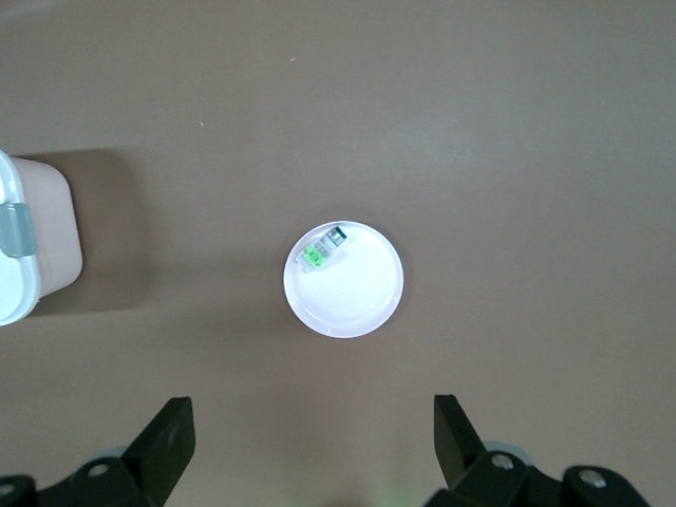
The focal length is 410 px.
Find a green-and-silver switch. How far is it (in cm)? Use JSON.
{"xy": [320, 249], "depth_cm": 61.7}
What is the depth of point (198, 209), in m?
0.64
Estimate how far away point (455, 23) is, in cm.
59.0
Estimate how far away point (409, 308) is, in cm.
65.6
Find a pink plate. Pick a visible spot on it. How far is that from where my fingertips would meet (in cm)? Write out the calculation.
Where the fingertips would meet: at (313, 404), depth ≈ 16.4 cm
Pink plate: at (342, 281), depth ≈ 64.9 cm
Forward = object depth - fingertip depth = 64.9 - 16.4 = 48.5 cm
Right of the fingertips ≈ 1.5 cm
Down from the fingertips ≈ -1.8 cm
Straight-line distance = √(forward² + right² + down²) = √(48.5² + 1.5² + (-1.8)²) = 48.6 cm
